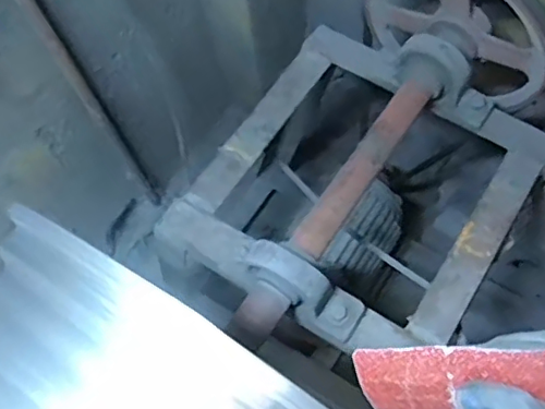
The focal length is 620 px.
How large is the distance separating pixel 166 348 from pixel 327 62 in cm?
49.9

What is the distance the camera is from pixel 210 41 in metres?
1.20

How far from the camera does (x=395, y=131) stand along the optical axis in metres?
0.69

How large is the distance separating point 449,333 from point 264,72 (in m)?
0.73

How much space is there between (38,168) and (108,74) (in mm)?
182

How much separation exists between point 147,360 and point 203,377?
1.53 inches

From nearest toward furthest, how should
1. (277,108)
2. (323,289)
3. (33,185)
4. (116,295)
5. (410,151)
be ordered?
(116,295) < (323,289) < (277,108) < (33,185) < (410,151)

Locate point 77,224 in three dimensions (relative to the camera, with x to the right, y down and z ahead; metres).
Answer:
(-0.352, 0.035, 1.199)

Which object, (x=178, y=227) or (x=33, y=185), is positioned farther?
(x=33, y=185)

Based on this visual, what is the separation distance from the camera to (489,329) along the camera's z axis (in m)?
1.15

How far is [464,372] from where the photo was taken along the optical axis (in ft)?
1.13

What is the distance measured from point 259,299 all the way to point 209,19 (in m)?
0.67

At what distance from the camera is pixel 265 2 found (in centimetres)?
108.2

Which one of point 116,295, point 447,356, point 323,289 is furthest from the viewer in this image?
point 323,289

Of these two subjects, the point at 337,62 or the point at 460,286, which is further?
the point at 337,62

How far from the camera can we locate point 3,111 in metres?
0.92

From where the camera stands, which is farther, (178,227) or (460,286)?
(178,227)

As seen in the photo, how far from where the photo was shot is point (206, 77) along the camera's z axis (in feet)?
4.07

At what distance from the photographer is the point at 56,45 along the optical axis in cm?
87.5

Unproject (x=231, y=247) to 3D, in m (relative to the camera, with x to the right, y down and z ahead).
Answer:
(-0.044, 0.048, 0.717)

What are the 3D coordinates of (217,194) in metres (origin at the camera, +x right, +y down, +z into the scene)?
(-0.064, -0.013, 0.766)

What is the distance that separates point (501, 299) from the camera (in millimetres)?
1138

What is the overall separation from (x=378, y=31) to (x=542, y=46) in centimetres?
22.9
